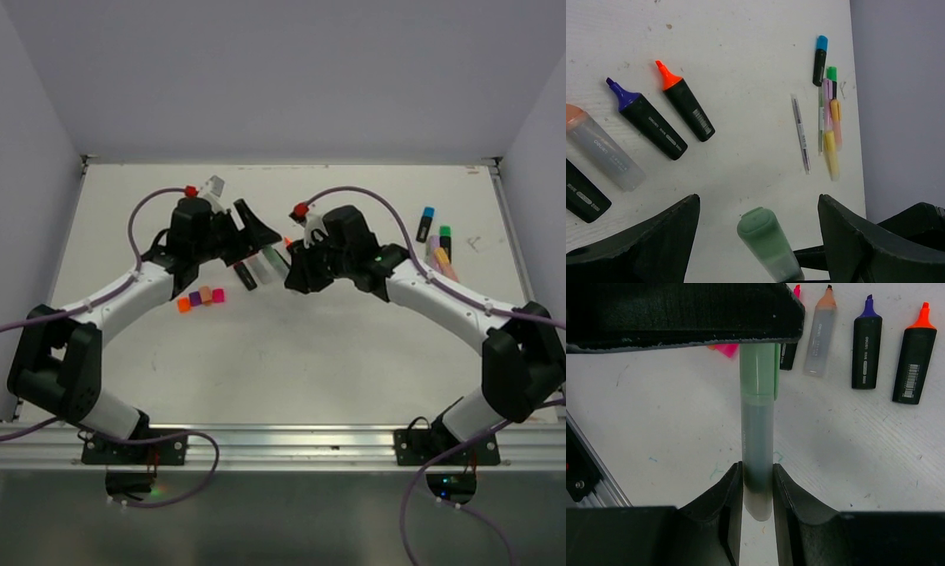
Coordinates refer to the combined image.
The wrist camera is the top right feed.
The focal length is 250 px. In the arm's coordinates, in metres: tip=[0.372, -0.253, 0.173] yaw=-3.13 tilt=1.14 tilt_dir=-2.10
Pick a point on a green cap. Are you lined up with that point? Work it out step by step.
Green cap: pixel (759, 233)
Going straight down, the gripper lands at: (646, 185)
Error right in the image ≈ -0.006 m (measured in the arm's xy plane; from this camera angle, the point appears right of the landing spot)
Error up in the image ≈ -0.019 m
Image right, in the arm's axes = (cos(yaw), sin(yaw)) = (cos(-3.13), sin(-3.13)) = (-1.000, -0.012)
Image up, in the arm's axes = (-sin(yaw), cos(yaw)) = (0.012, -1.000)
Move = error right × image right + error up × image up = -0.006 × (-1.000, -0.012) + (-0.019) × (0.012, -1.000) = (0.006, 0.019) m
Goal = tip + move = (0.372, -0.253) + (0.006, 0.019) = (0.378, -0.234) m
Distance to move = √(0.006² + 0.019²) = 0.01992 m
Lined up (within 0.02 m)? 0.01992 < 0.02, so yes
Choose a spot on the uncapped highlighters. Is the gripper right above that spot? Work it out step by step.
Uncapped highlighters: pixel (685, 112)
Going straight down, the gripper lands at: (646, 185)
Error right in the image ≈ 0.035 m
Error up in the image ≈ 0.080 m
Image right, in the arm's axes = (cos(yaw), sin(yaw)) = (cos(-3.13), sin(-3.13)) = (-1.000, -0.012)
Image up, in the arm's axes = (-sin(yaw), cos(yaw)) = (0.012, -1.000)
Move = error right × image right + error up × image up = 0.035 × (-1.000, -0.012) + 0.080 × (0.012, -1.000) = (-0.034, -0.080) m
Goal = tip + move = (0.372, -0.253) + (-0.034, -0.080) = (0.338, -0.333) m
Distance to move = √((-0.034)² + (-0.080)²) = 0.087 m
Lined up (within 0.02 m)? 0.087 ≥ 0.02, so no
